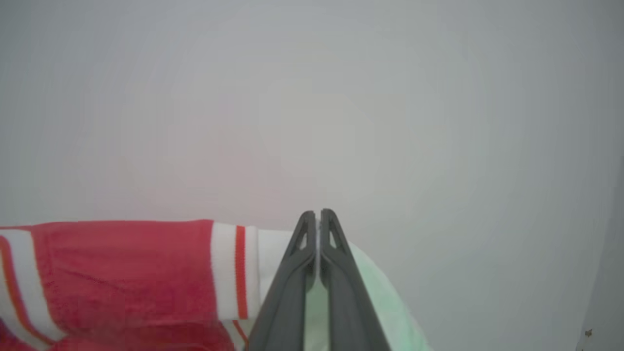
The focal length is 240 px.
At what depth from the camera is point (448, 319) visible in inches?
10.99
